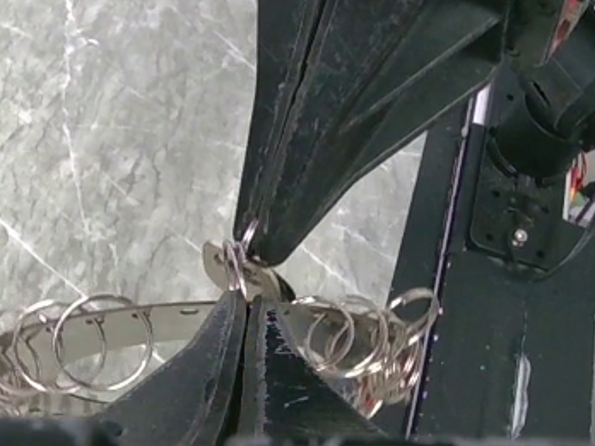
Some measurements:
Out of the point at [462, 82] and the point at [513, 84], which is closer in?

point at [462, 82]

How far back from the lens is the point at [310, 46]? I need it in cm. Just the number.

13.5

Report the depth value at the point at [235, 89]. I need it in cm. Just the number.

53.6

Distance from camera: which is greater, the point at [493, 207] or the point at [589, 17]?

point at [493, 207]

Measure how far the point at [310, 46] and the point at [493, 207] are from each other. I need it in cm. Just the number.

40.4

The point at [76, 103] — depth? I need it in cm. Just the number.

50.4

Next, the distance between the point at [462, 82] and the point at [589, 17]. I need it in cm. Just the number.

29.1

